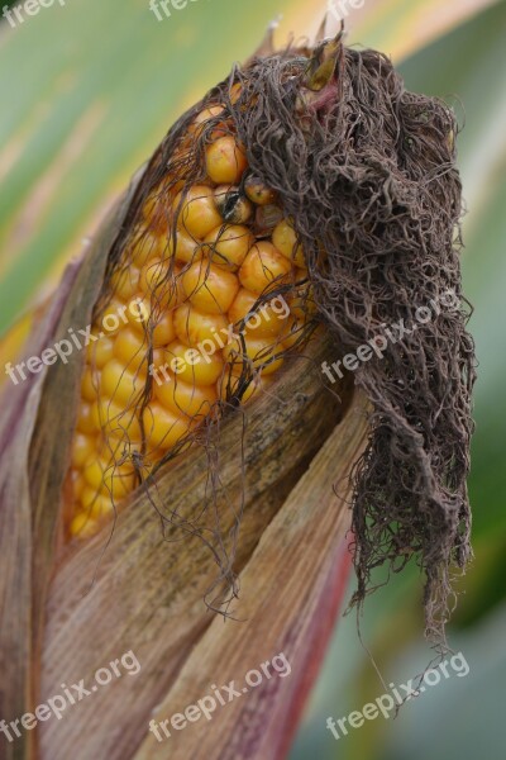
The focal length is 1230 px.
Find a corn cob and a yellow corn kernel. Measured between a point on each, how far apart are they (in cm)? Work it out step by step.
Corn cob: at (185, 321), depth ≈ 17.9 cm
Yellow corn kernel: at (192, 364), depth ≈ 18.0 cm
Offset across the image ≈ 0.6 cm
Depth offset = 18.0 − 17.9 = 0.1 cm
Distance = √(offset across the image² + depth offset²) = √(0.6² + 0.1²) = 0.6 cm
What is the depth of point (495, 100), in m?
0.255
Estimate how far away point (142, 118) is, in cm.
24.1
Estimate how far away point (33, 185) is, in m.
0.237
